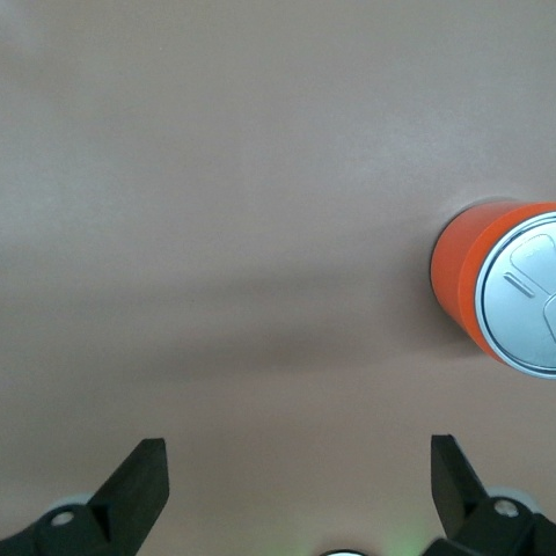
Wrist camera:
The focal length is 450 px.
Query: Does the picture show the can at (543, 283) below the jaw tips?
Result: No.
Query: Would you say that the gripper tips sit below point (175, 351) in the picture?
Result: Yes.
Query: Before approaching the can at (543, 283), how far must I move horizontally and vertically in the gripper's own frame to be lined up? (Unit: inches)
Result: The gripper should go 9 in right and 1 in up.
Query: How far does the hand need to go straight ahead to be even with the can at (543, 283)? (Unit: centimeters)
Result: 27 cm forward.
